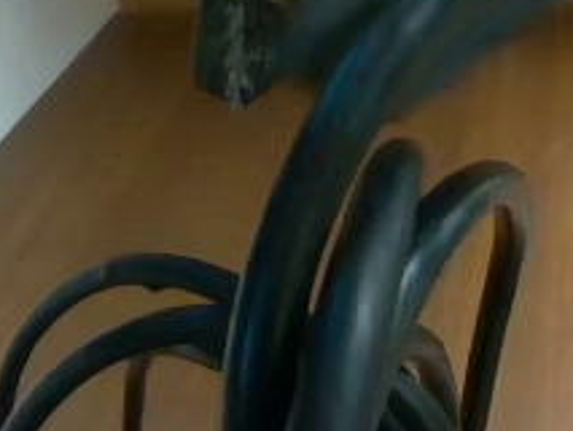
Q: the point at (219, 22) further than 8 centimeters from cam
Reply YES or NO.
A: YES
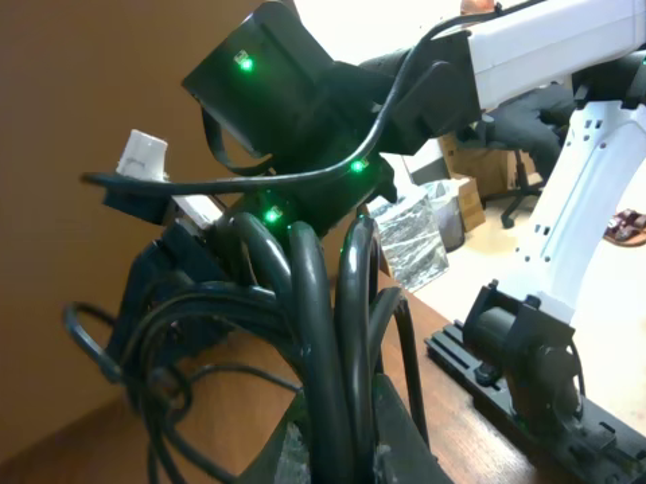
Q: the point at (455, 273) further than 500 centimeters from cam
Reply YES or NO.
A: NO
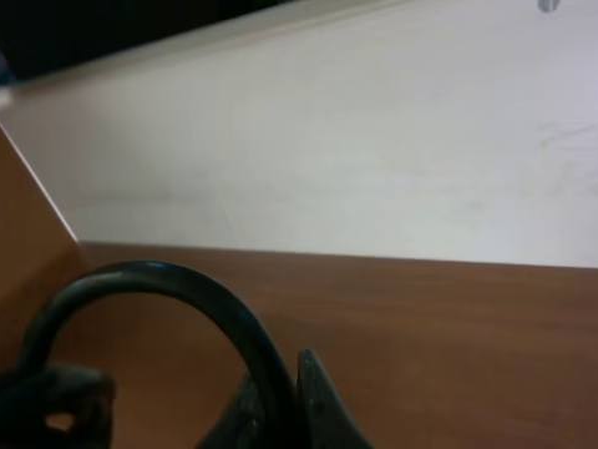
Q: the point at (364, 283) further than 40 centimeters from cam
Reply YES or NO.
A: YES
